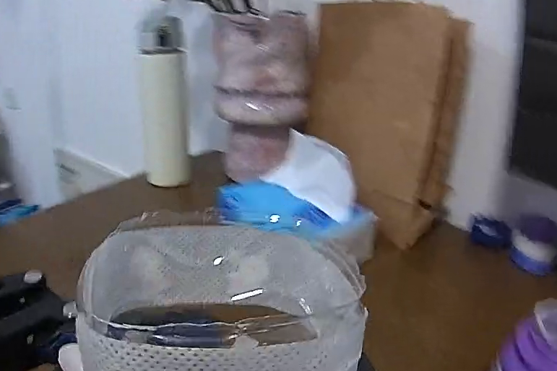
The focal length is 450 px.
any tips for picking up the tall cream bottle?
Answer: grip it around the middle of its body and keep it upright so it doesn't tip over.
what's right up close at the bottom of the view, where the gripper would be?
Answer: a clear, textured plastic-looking piece
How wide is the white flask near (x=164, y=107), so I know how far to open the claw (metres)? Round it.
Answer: 0.06 meters.
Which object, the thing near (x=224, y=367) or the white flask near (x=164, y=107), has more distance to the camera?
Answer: The white flask.
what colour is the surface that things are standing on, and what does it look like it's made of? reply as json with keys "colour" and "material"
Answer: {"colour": "brown", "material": "wood"}
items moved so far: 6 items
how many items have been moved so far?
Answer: 6 items
